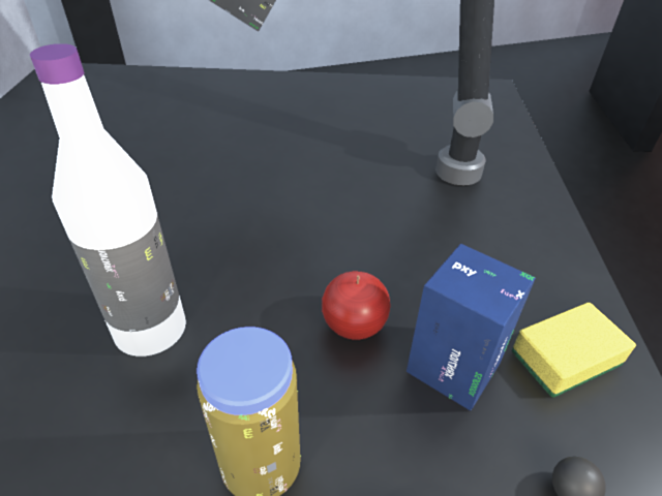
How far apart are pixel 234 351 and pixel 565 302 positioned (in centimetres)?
41.9

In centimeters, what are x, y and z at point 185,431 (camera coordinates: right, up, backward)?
(-13.3, -16.9, -46.6)

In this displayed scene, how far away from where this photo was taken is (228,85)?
1001mm

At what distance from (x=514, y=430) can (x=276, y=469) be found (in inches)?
9.02

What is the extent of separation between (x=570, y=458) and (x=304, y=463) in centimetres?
22.4

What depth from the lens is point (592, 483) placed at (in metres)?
0.400

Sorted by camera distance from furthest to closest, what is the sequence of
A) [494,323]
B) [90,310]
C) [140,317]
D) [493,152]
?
[493,152] > [90,310] > [140,317] > [494,323]

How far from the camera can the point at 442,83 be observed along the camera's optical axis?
1.026 metres

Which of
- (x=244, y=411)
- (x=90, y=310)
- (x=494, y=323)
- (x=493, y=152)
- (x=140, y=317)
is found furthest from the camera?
(x=493, y=152)

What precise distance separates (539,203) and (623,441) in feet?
1.191

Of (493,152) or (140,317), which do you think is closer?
(140,317)

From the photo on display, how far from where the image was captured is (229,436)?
344 mm

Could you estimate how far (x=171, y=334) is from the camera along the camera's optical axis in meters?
0.528

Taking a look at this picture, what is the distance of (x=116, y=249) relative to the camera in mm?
428

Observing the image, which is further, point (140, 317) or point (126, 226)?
point (140, 317)

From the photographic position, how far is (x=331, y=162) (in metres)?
0.802

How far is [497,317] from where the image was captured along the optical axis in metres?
0.405

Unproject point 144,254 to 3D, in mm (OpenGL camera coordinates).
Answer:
(-165, -6, -449)

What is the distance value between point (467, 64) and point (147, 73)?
677mm

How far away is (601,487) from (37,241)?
2.207ft

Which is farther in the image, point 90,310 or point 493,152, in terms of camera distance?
point 493,152

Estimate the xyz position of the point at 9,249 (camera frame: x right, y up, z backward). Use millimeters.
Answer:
(-406, -2, -641)

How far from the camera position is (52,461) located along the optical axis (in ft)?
1.454
